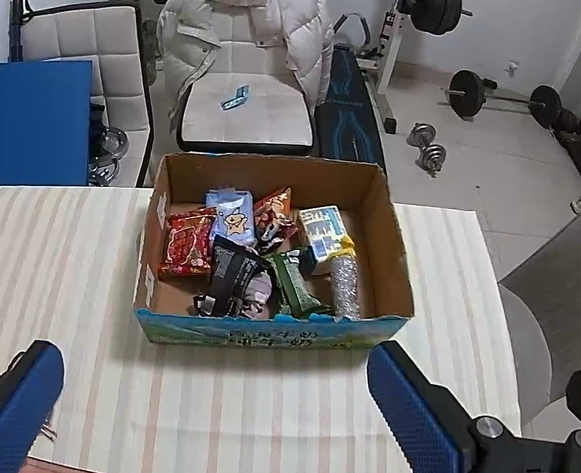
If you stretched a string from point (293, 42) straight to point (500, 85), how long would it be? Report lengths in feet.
6.4 feet or so.

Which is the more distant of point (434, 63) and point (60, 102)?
Point (434, 63) is further.

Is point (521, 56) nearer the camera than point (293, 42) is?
Nope

